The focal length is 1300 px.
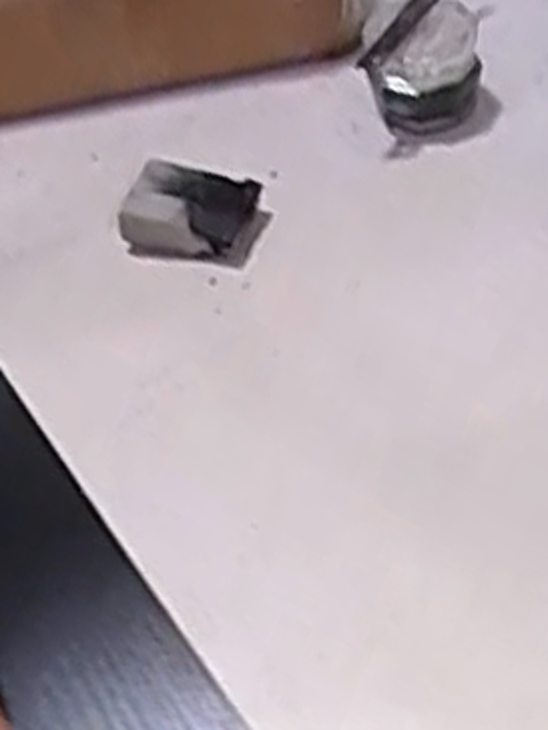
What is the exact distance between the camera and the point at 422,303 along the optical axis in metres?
0.733

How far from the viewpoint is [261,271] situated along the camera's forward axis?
770 millimetres

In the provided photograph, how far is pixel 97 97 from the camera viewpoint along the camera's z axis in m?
0.905

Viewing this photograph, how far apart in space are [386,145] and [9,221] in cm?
24.7

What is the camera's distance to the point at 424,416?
0.666 m

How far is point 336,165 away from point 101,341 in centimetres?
20.7

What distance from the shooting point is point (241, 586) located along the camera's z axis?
58.8 cm

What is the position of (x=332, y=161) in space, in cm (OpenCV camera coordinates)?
(3.9, -13.2, 85.8)

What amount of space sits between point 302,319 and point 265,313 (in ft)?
0.080

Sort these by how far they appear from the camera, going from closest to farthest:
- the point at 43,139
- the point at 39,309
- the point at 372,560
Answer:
the point at 372,560, the point at 39,309, the point at 43,139

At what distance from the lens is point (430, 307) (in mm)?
735

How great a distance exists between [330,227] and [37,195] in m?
0.199

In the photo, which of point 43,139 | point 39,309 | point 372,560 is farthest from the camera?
point 43,139

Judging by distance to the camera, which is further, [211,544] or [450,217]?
[450,217]

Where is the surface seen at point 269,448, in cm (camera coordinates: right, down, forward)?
(-0.2, 4.3, 66.8)

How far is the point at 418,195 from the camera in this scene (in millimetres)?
822

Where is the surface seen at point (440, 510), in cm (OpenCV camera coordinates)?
(8.0, 7.0, 61.4)

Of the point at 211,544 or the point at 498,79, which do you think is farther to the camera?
the point at 498,79

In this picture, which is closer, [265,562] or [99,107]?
[265,562]

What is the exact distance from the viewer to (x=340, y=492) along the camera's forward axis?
63.5cm

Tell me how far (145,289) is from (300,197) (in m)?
0.121

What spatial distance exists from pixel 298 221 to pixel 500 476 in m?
0.256

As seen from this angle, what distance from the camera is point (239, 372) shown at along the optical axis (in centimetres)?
72.1
